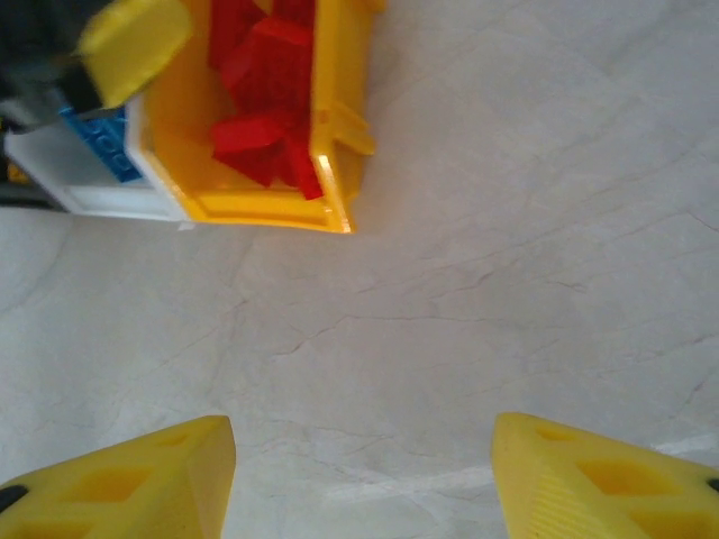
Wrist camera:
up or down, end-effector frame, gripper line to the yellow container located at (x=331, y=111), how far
up 4.7 cm

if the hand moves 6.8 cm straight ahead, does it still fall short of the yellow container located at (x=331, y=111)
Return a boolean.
true

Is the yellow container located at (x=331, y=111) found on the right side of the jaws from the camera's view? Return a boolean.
false

